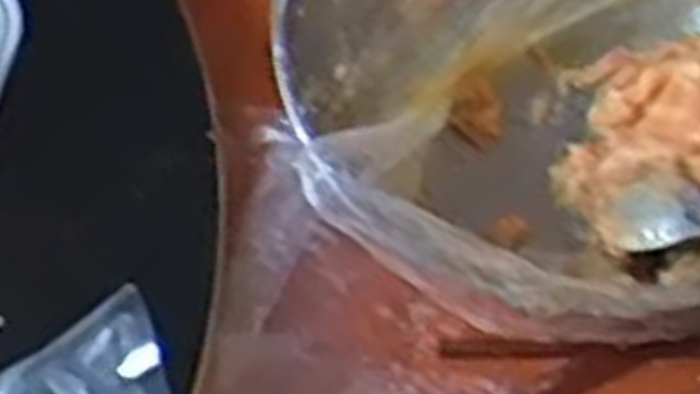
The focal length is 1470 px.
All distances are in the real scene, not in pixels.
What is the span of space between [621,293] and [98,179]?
0.240 m

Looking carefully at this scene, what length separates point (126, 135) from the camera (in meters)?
0.674

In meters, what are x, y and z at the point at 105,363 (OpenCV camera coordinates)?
(-0.098, 0.067, 0.582)

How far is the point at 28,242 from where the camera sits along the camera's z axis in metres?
0.682

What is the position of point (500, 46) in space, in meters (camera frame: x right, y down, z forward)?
(0.070, -0.070, 0.696)

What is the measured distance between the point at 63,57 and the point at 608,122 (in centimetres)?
25.9

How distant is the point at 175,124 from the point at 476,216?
0.471ft

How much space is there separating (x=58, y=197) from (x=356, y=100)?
0.150m

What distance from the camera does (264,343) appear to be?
0.629m

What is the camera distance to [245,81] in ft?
2.218

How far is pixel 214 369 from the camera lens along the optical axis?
0.621 metres

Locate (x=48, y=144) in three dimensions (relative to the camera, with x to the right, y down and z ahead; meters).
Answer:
(-0.143, -0.025, 0.689)

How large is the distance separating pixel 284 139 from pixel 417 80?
0.216 feet

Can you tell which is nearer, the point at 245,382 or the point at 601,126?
the point at 245,382

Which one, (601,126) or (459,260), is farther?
(601,126)

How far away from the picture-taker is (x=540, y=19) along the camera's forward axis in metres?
0.693

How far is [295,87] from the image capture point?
2.109 ft

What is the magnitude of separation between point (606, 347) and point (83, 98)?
0.866ft

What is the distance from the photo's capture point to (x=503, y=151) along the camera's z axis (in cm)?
69.6

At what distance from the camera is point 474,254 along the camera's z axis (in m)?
0.611
